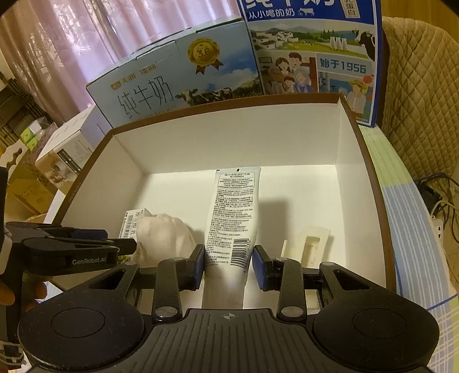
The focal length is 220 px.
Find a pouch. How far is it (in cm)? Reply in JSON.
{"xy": [163, 238], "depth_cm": 23.1}
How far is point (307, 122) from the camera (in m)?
0.234
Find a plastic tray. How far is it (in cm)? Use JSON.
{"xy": [307, 247], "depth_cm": 21.1}
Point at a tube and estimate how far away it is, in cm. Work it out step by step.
Pixel: (232, 218)
Endpoints: (204, 236), (255, 239)
Size in pixels = sqrt((255 - 204)**2 + (239 - 236)**2) = 51 px
Physical size ~ 3.6 cm
Distance = focal length * physical size / size in pixels = 220 * 3.6 / 51 = 15.5 cm
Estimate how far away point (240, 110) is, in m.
0.241
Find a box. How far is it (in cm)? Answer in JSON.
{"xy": [373, 184], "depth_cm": 13.1}
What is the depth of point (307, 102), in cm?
21.3
